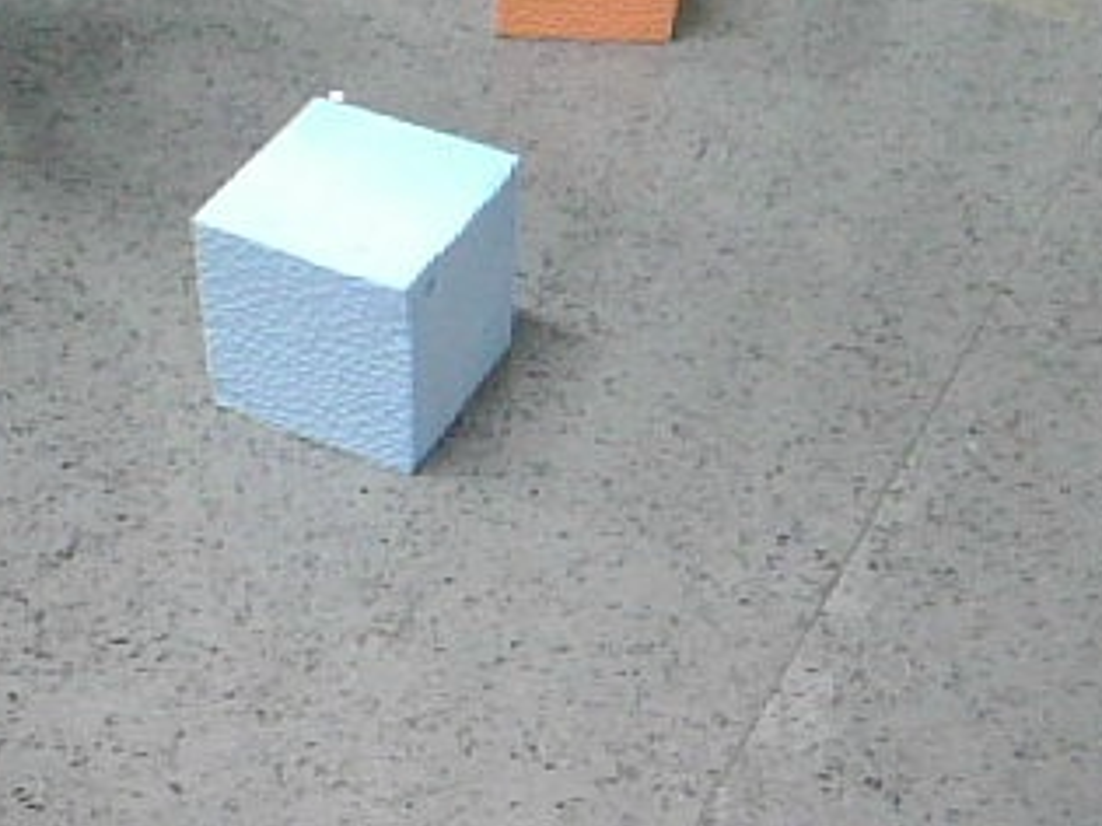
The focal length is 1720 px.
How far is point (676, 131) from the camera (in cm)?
54.6
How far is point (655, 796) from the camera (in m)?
0.374
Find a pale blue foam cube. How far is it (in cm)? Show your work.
Position in the image: (358, 250)
Edges: (304, 437), (401, 119)
Size in the image = sqrt((401 - 304)^2 + (437 - 119)^2) = 332 px
True size ≈ 8.3 cm
Distance from the camera = focal length * true size / size in the image = 1720 * 8.3 / 332 = 43.0 cm
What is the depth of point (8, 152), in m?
0.530
